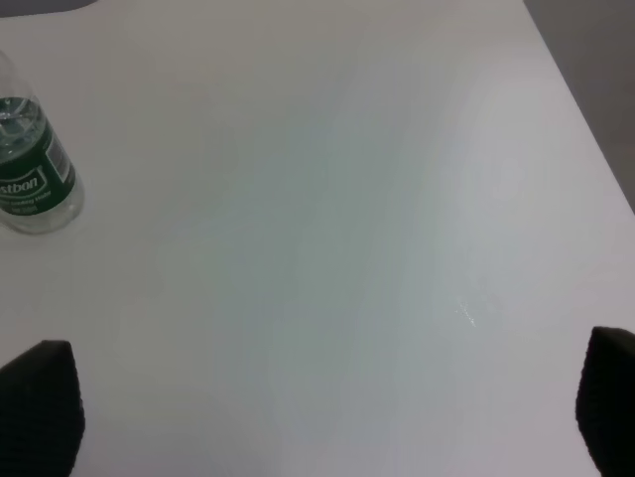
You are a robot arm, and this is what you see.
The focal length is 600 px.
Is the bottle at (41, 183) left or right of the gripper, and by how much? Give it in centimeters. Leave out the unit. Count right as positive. -17
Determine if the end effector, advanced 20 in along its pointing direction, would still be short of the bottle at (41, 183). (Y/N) N.
